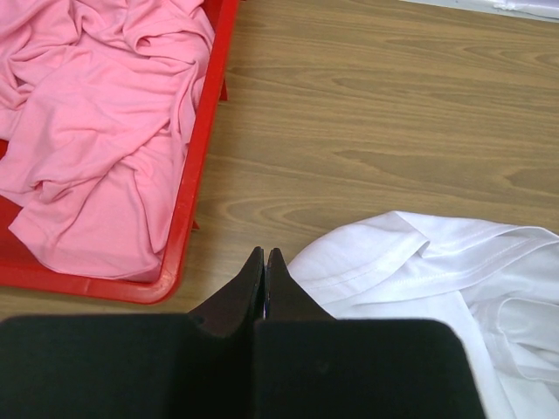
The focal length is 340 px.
Seen from the camera, the pink t-shirts at <96, 132> lies at a depth of 33.5 cm.
Seen from the camera, the surface at <514, 230> lies at a depth of 30.4 cm.
Seen from the camera, the surface at <430, 294> lies at a depth of 30.3 cm.
Seen from the camera, the surface at <42, 388> lies at a depth of 3.0 cm.
